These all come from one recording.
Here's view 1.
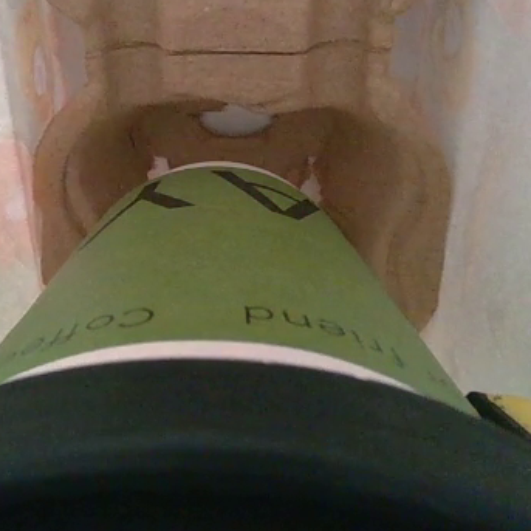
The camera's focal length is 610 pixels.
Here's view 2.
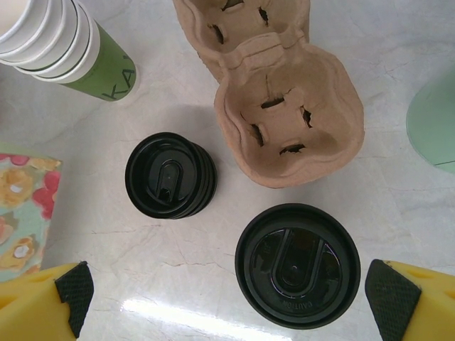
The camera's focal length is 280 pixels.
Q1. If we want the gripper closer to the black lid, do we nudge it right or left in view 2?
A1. right

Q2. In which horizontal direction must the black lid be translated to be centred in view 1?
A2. right

